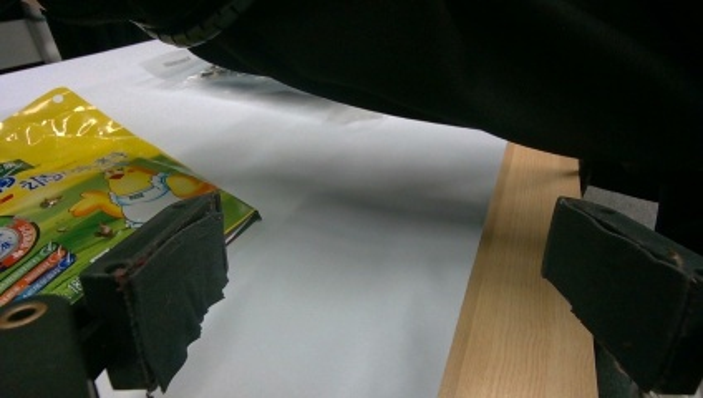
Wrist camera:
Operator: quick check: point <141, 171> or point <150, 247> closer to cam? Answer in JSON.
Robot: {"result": "point <150, 247>"}
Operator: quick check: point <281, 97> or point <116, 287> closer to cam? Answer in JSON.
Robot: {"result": "point <116, 287>"}
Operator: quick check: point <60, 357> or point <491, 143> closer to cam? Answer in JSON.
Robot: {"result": "point <60, 357>"}
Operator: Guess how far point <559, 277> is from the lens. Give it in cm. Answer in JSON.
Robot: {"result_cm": 8.9}
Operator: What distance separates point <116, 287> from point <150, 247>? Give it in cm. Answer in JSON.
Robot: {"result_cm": 0.9}
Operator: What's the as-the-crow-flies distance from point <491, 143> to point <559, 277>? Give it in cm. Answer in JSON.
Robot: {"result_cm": 27.8}
